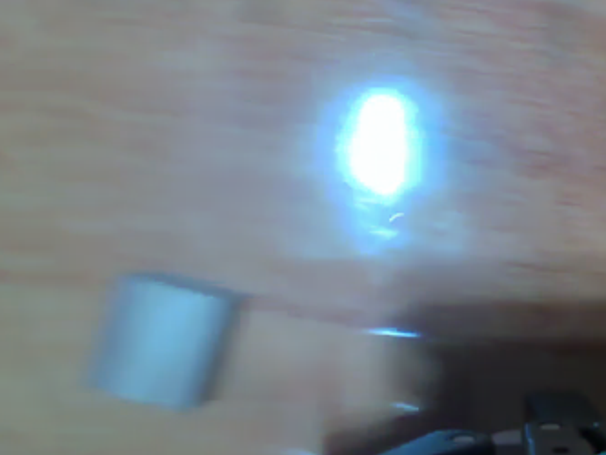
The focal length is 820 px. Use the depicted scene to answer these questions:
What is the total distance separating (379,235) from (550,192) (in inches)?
2.08

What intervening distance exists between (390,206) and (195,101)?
0.066 meters

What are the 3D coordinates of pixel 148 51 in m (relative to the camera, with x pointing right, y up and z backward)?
(-0.045, 0.052, -0.252)

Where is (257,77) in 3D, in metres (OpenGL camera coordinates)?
(-0.013, 0.045, -0.249)

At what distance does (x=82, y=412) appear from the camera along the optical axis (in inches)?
9.99

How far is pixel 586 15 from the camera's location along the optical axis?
0.238 metres

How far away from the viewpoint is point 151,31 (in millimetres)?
252

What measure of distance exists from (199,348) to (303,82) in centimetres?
8.5

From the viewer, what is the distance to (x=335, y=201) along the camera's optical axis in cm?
24.6

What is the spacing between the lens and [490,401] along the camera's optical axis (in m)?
0.240

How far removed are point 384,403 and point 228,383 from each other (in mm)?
47

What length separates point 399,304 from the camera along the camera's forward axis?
243mm

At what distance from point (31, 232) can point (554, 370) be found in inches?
6.27

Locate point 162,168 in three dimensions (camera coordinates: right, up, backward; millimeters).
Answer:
(-41, 18, -251)

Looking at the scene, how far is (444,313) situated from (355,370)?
0.103 ft

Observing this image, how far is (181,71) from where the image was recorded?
251mm

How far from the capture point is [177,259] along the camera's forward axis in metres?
0.251

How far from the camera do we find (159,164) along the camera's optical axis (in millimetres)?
252
